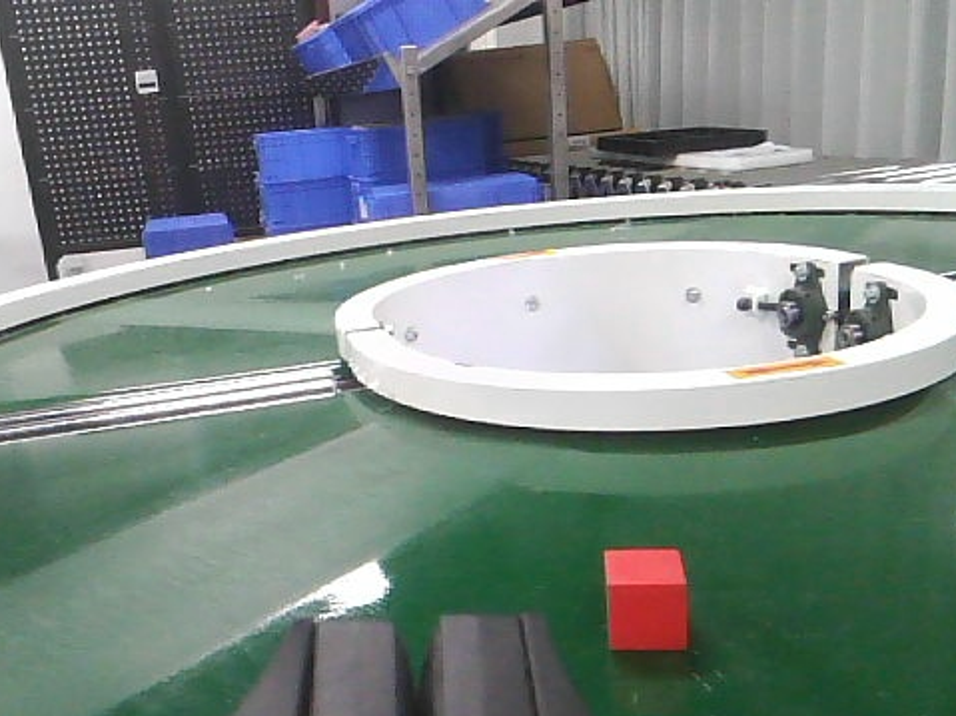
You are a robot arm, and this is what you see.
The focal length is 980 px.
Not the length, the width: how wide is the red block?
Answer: roughly 3.5 centimeters
